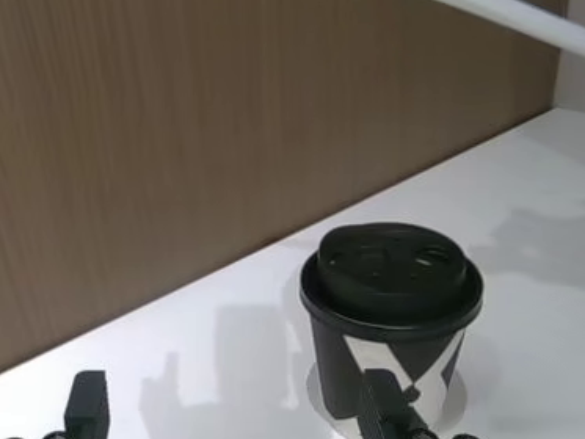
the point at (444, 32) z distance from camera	622 millimetres
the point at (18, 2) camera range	339 millimetres
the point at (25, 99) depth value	358 millimetres
